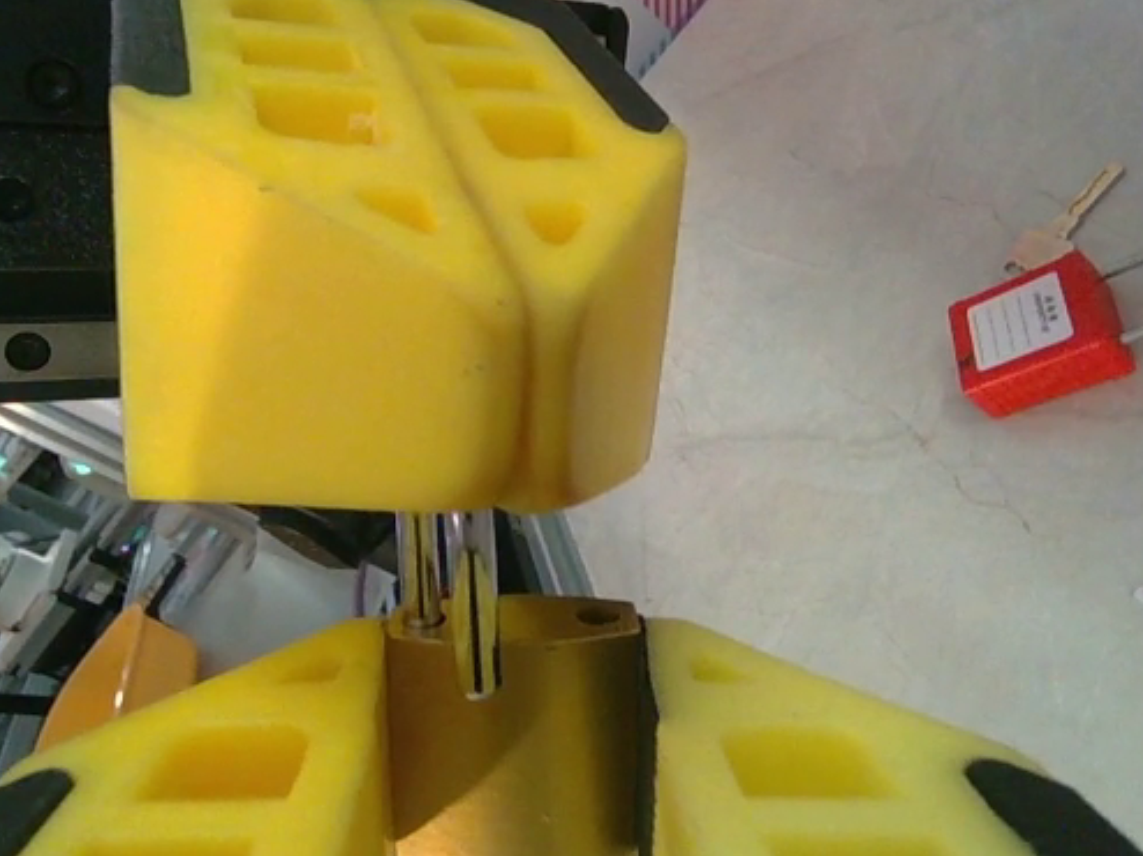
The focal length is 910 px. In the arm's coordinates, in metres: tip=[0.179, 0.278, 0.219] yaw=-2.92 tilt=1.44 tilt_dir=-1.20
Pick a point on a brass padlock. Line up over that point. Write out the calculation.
Brass padlock: pixel (512, 764)
Going straight down, the gripper lands at: (515, 669)
Offset right in the picture: about 0.001 m
Offset up in the picture: about -0.012 m
Picture right, in the arm's axes = (cos(yaw), sin(yaw)) = (cos(-2.92), sin(-2.92)) = (-0.976, -0.220)
Picture up, in the arm's axes = (-sin(yaw), cos(yaw)) = (0.220, -0.976)
Move = offset right * picture right + offset up * picture up = 0.001 * (-0.976, -0.220) + (-0.012) * (0.220, -0.976) = (-0.004, 0.011) m
Target = tip + move = (0.179, 0.278) + (-0.004, 0.011) = (0.175, 0.289) m
Distance to move = sqrt((-0.004)^2 + 0.011^2) = 0.012 m
Lined up to begin with (within 0.02 m)? 0.012 < 0.02, so yes
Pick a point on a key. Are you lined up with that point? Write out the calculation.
Key: pixel (1042, 246)
Going straight down, the gripper lands at: (515, 669)
Offset right in the picture: about 0.062 m
Offset up in the picture: about 0.223 m
Picture right, in the arm's axes = (cos(yaw), sin(yaw)) = (cos(-2.92), sin(-2.92)) = (-0.976, -0.220)
Picture up, in the arm's axes = (-sin(yaw), cos(yaw)) = (0.220, -0.976)
Move = offset right * picture right + offset up * picture up = 0.062 * (-0.976, -0.220) + 0.223 * (0.220, -0.976) = (-0.011, -0.231) m
Target = tip + move = (0.179, 0.278) + (-0.011, -0.231) = (0.168, 0.047) m
Distance to move = sqrt((-0.011)^2 + (-0.231)^2) = 0.231 m
Lined up (within 0.02 m)? 0.231 >= 0.02, so no
